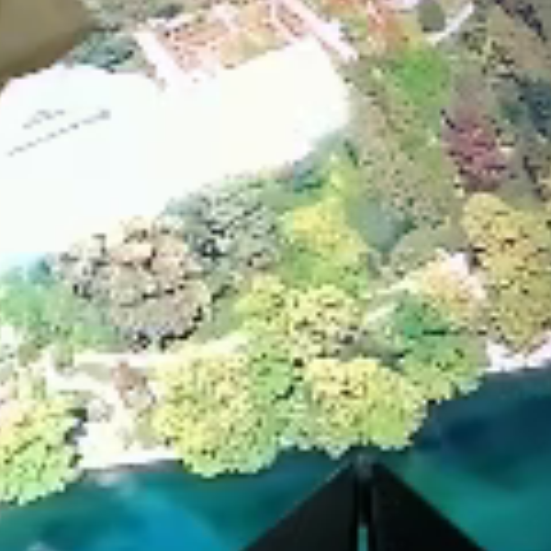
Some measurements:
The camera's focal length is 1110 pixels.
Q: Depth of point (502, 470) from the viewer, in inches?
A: 21.4
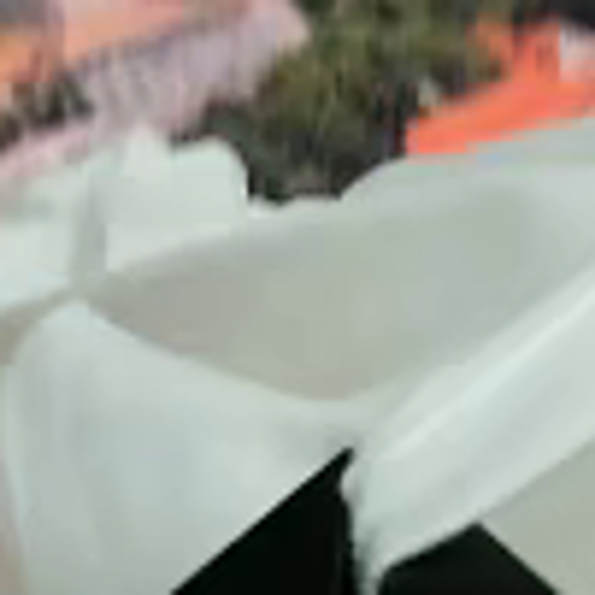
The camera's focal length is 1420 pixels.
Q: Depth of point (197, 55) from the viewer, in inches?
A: 31.9
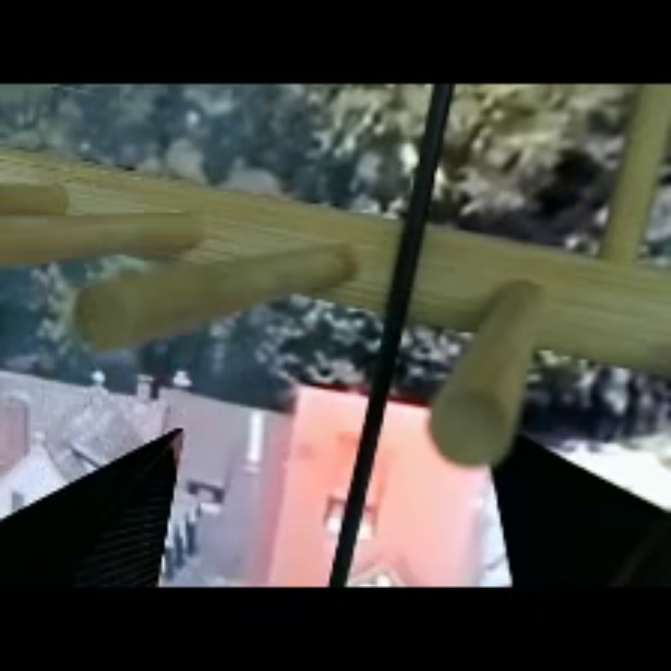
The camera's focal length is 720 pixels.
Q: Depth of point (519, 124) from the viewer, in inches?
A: 6.3
